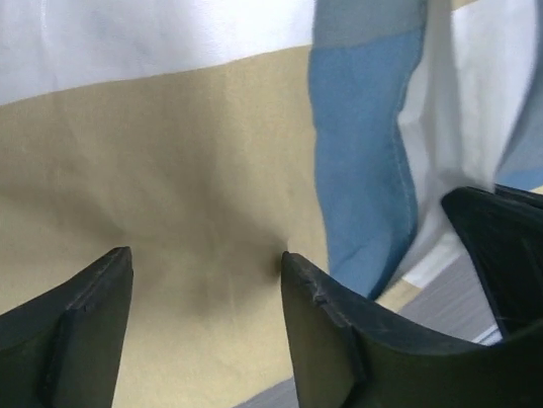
sensor-to-tan block seen at x=86, y=182 distance: 12.3 cm
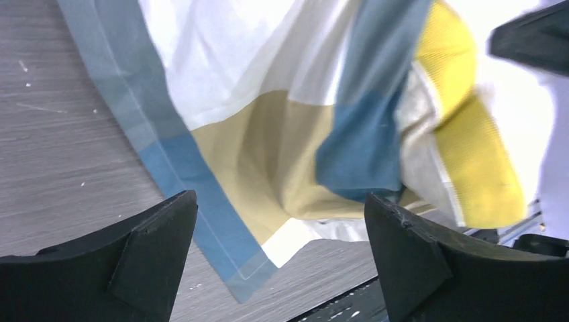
sensor-to-point at x=175, y=174 distance: 30.4 cm
